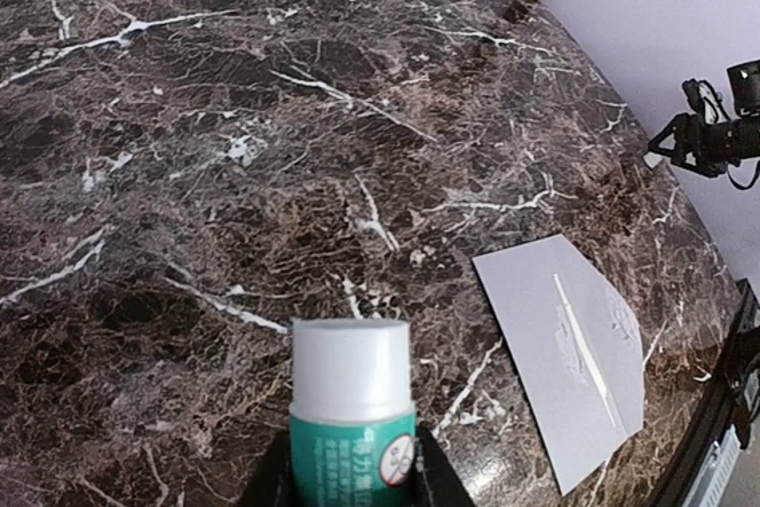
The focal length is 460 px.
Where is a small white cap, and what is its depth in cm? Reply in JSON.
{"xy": [351, 363], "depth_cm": 7.1}
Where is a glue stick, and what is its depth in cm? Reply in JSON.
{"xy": [351, 412], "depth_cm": 6.9}
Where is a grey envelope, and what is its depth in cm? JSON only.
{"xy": [569, 328], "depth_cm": 37.2}
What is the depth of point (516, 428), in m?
0.308
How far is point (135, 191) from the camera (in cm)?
29.2
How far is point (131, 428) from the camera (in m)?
0.219
